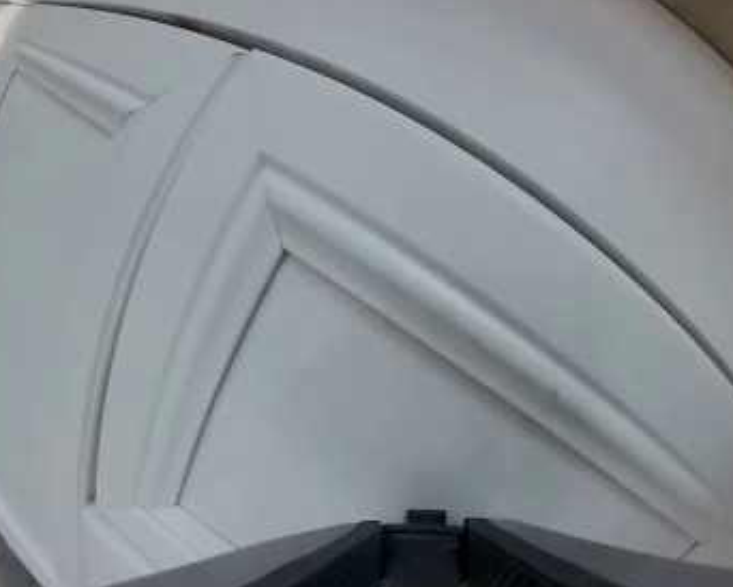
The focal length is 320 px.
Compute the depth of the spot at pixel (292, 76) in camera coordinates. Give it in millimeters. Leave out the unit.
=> 122
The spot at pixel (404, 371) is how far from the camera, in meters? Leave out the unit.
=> 0.116
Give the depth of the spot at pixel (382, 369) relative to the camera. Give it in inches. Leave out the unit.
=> 4.7
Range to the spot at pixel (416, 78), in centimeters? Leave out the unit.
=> 10.8
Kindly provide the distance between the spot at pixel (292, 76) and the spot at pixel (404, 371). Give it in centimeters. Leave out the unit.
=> 12.3
